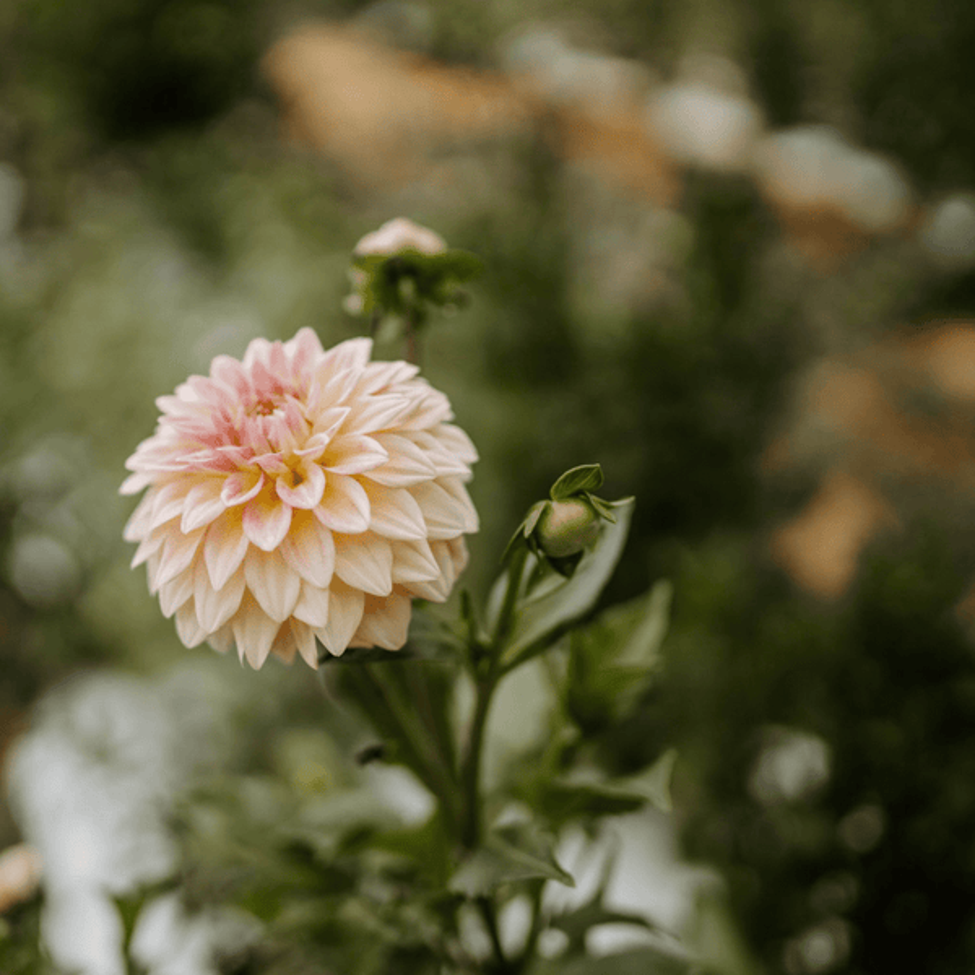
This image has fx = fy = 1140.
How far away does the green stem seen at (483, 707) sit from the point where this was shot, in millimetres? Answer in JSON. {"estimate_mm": 350}
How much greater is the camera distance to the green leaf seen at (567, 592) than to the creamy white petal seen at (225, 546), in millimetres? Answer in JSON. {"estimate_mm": 48}
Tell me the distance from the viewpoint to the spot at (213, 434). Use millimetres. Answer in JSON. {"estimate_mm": 317}
